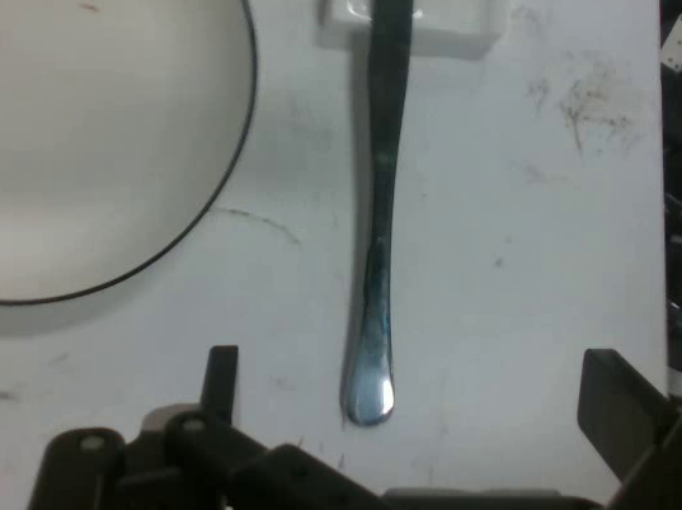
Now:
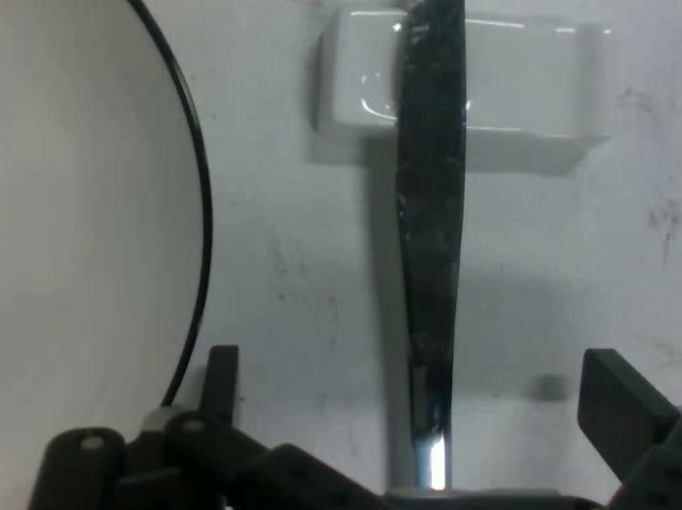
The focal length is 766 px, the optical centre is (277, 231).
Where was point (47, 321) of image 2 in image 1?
[155, 137]
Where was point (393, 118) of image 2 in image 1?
[368, 18]
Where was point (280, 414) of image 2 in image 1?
[292, 200]
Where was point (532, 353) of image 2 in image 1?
[448, 170]
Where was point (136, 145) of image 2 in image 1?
[211, 31]
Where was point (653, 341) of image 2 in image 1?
[524, 166]
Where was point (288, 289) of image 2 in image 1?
[300, 126]
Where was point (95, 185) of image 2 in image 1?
[185, 56]
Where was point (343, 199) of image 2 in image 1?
[336, 71]
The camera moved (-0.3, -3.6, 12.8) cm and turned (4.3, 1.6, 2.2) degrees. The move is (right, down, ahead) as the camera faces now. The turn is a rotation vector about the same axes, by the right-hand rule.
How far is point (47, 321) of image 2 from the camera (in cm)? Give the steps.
In image 1: (155, 137)
Lens distortion: small
With the camera's turn undone = (155, 137) rotated by (-4.3, -1.6, -2.2) degrees = (131, 200)
Parallax in y = 200 - 321 = -121 px
Pixels from centre = 200 - 231 = -31 px
Depth = (focal length × move down - pixels from centre × move ahead) / parallax = (766 × (-3.6) - (-31) × 12.8) / (-121) = (-2757.6 - (-396.8)) / (-121) = -2360.8 / (-121) = 19.5 cm
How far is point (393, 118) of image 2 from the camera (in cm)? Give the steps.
In image 1: (368, 18)
Lens distortion: small
With the camera's turn undone = (368, 18) rotated by (-4.3, -1.6, -2.2) degrees = (338, 76)
Parallax in x = 338 - 393 = -55 px
Pixels from centre = 338 - 277 = 61 px
Depth = (focal length × move right - pixels from centre × move ahead) / parallax = (766 × (-0.3) - 61 × 12.8) / (-55) = (-229.8 - 780.8) / (-55) = -1010.6 / (-55) = 18.4 cm
